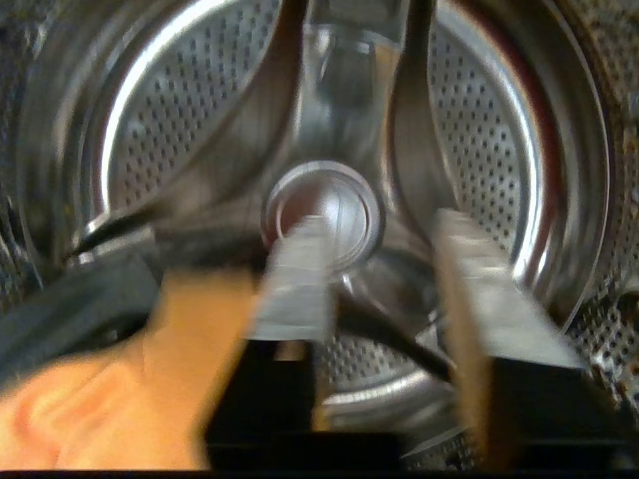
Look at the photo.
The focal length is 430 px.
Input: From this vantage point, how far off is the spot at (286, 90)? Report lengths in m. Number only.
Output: 0.436
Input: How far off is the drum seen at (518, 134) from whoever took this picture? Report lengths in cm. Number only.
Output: 42.2
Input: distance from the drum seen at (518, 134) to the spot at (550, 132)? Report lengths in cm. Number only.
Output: 3.0
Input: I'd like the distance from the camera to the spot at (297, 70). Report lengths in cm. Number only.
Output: 42.8
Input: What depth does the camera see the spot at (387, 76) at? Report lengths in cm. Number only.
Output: 40.9
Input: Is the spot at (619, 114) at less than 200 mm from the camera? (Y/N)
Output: N.
